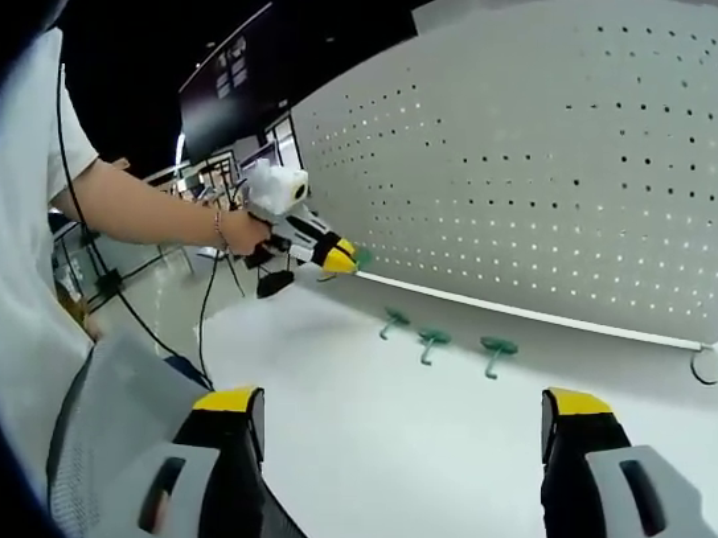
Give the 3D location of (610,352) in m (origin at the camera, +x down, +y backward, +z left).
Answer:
(0.097, -0.205, -0.271)

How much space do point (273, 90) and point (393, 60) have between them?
1.523 feet

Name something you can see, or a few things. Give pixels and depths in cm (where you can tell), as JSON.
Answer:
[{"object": "panel", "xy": [554, 161], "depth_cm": 21.1}, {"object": "dark hook", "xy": [696, 376]}]

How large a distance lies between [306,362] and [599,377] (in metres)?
0.362

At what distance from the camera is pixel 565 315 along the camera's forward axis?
270 millimetres

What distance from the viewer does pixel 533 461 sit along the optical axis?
0.502 feet

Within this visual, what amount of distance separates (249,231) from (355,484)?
334 millimetres

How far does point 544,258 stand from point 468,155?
0.148m

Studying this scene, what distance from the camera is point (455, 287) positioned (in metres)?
0.395

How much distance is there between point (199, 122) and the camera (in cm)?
81.1

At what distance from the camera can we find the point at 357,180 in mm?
452

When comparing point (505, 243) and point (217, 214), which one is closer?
point (505, 243)

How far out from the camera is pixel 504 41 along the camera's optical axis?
0.181 m

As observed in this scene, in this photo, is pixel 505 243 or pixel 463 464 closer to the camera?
pixel 463 464

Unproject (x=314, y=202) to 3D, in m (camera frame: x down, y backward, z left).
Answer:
(-0.143, -0.595, 0.100)

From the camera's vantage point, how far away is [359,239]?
1.725 ft

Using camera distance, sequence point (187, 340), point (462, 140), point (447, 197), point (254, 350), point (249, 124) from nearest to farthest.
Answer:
point (462, 140), point (447, 197), point (254, 350), point (249, 124), point (187, 340)

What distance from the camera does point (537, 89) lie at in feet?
0.611
